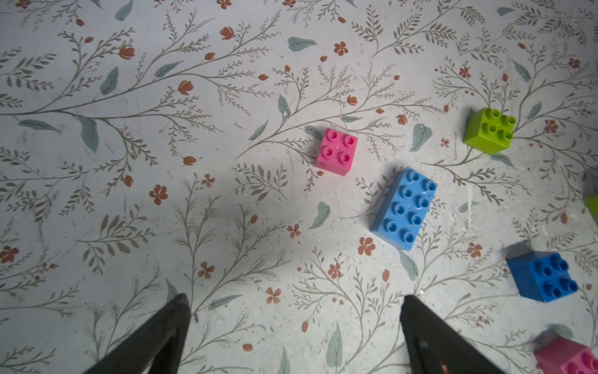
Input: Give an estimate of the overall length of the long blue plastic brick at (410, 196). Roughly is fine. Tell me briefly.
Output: Around 6 cm long.
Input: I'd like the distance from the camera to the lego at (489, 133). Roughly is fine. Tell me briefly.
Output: Close to 20 cm.
